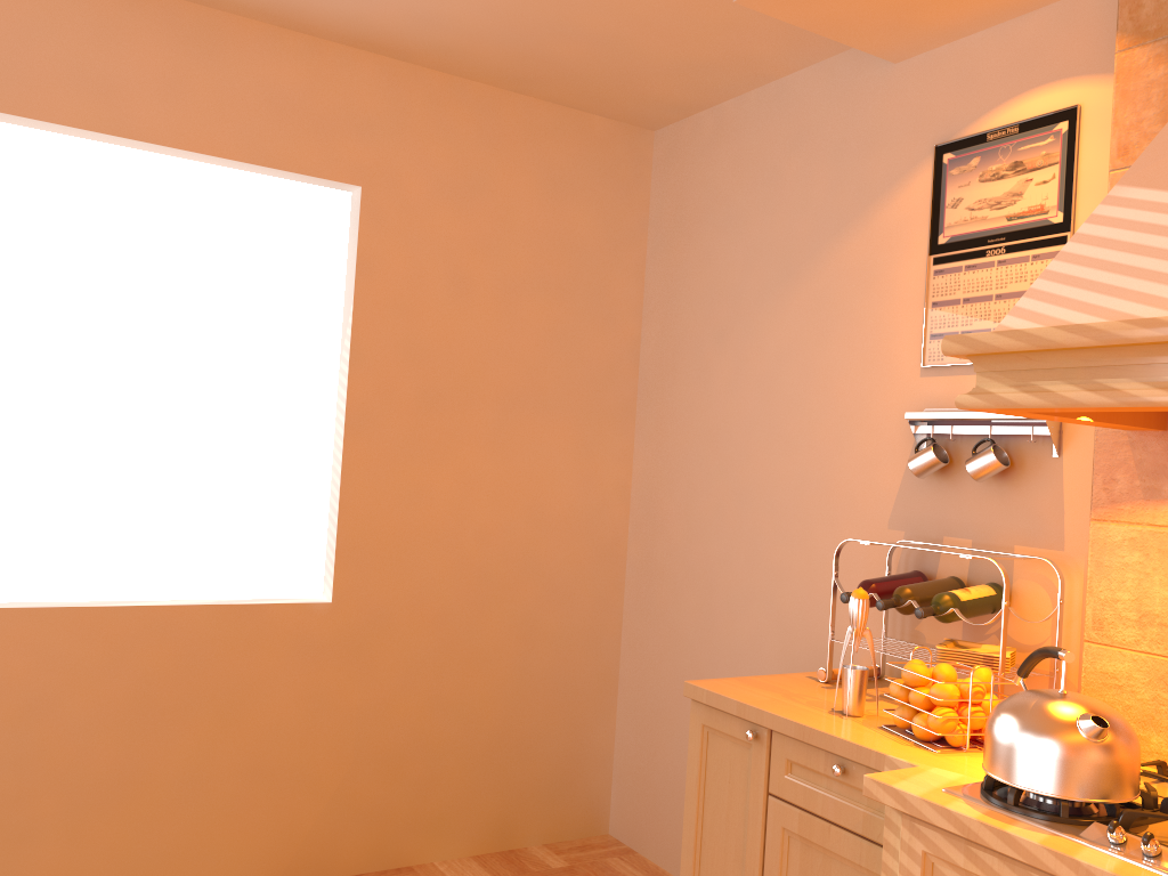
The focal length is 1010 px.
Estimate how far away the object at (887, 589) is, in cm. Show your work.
Edges: (839, 599), (927, 578)
Real size ≈ 23.1 cm
Size in the image = √((927 − 839)² + (599 − 578)²) = 90 px
Depth = focal length × real size ÷ size in the image = 1010 × 23.1 ÷ 90 = 259.2 cm
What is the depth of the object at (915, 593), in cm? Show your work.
Edges: (876, 606), (965, 582)
Real size ≈ 22.7 cm
Size in the image = √((965 − 876)² + (606 − 582)²) = 92 px
Depth = focal length × real size ÷ size in the image = 1010 × 22.7 ÷ 92 = 249.2 cm
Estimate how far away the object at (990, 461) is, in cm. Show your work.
Edges: (968, 473), (1001, 448)
Real size ≈ 10.2 cm
Size in the image = √((1001 − 968)² + (473 − 448)²) = 41 px
Depth = focal length × real size ÷ size in the image = 1010 × 10.2 ÷ 41 = 251.3 cm
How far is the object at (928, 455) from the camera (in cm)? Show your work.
Edges: (910, 470), (941, 446)
Real size ≈ 10.3 cm
Size in the image = √((941 − 910)² + (470 − 446)²) = 39 px
Depth = focal length × real size ÷ size in the image = 1010 × 10.3 ÷ 39 = 266.7 cm
